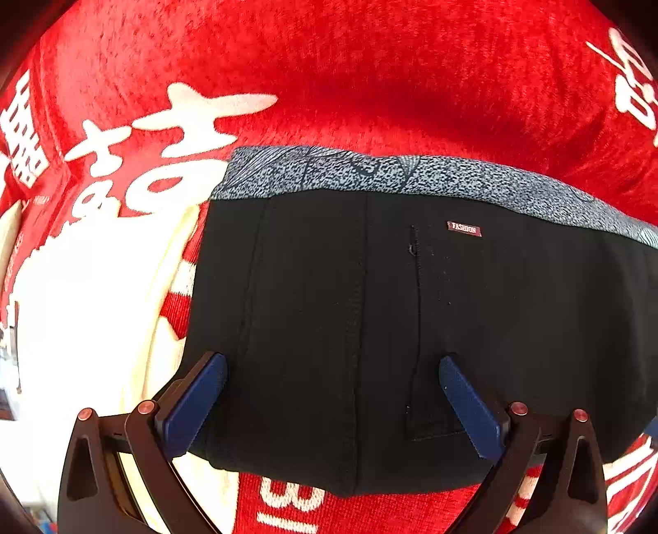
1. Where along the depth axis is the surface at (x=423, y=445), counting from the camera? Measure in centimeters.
10.0
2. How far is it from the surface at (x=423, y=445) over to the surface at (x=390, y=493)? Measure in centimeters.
3.2
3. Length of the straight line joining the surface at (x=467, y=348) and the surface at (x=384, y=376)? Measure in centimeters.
4.8
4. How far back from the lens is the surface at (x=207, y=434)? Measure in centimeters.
10.4
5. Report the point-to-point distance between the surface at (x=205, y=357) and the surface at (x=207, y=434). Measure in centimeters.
4.6
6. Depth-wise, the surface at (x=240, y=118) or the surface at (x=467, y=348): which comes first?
surface at (x=467, y=348)
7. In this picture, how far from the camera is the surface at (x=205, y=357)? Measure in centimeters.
10.4
